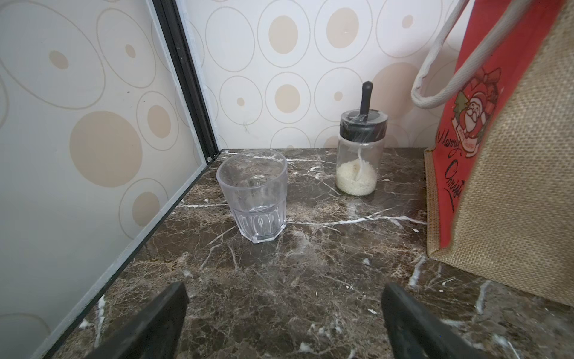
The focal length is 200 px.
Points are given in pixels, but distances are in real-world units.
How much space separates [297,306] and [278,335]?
0.029 meters

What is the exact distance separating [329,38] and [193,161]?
39.4cm

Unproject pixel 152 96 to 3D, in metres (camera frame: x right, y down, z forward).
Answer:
(-0.248, -0.145, 0.377)

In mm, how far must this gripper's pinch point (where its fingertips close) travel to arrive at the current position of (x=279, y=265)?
145

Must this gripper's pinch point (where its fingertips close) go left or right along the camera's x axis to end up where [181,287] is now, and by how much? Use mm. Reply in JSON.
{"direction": "left", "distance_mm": 47}

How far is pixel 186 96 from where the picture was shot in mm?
449

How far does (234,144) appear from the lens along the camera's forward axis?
20.91 inches

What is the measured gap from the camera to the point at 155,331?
0.073 m

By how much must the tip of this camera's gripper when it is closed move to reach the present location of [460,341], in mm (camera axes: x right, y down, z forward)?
(54, -3, -33)

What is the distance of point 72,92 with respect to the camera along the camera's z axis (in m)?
0.254

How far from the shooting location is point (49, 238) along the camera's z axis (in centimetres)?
23.4

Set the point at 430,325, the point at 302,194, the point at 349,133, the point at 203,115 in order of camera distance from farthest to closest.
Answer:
the point at 203,115 → the point at 302,194 → the point at 349,133 → the point at 430,325

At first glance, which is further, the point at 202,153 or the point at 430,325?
the point at 202,153

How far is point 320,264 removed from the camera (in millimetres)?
230

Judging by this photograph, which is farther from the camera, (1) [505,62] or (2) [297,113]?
(2) [297,113]

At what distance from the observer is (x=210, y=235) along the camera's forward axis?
279 millimetres

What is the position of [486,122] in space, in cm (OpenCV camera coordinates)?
(21.7, -5.7, 21.6)

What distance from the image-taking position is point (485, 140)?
0.154m

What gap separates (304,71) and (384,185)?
268 millimetres

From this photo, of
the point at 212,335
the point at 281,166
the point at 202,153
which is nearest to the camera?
the point at 212,335

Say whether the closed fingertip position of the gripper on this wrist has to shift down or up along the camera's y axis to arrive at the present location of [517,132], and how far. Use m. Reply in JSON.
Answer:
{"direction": "up", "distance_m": 0.081}

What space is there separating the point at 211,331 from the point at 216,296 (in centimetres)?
3.0

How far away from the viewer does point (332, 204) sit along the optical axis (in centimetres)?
30.5

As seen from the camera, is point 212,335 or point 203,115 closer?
point 212,335

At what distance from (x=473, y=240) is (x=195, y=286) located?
287mm

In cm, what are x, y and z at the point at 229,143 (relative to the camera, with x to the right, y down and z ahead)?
(-14.6, -8.8, 53.2)

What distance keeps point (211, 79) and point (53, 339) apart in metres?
0.460
